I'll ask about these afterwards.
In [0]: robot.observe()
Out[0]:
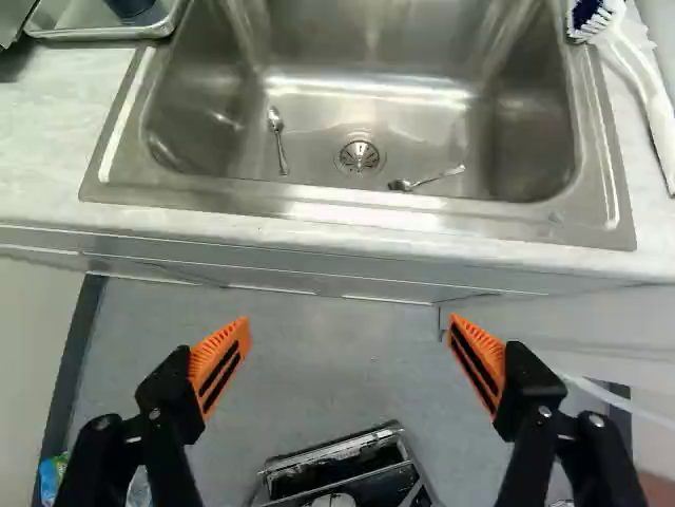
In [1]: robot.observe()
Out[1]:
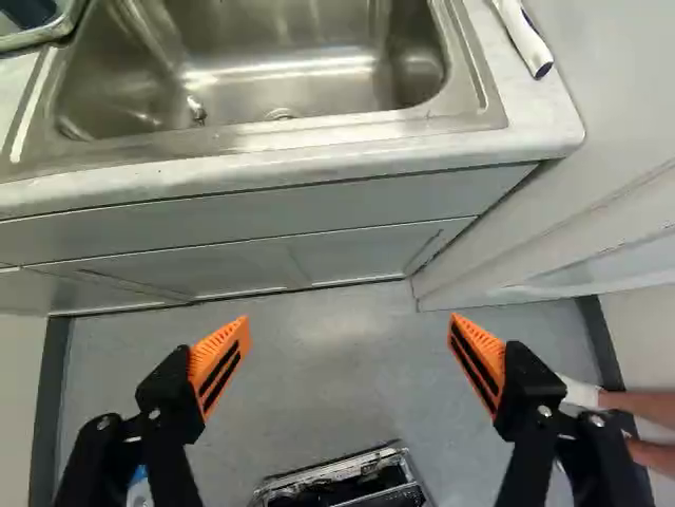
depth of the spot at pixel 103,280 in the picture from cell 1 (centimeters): 61.9
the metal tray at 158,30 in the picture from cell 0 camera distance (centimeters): 33.4
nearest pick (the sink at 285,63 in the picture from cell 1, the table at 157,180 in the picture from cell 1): table
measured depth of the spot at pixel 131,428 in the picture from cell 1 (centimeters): 10.1
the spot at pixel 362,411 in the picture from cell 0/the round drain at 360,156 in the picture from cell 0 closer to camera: round drain at 360,156 in the picture from cell 0
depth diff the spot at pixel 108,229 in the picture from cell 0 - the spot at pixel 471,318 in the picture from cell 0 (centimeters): -49.1
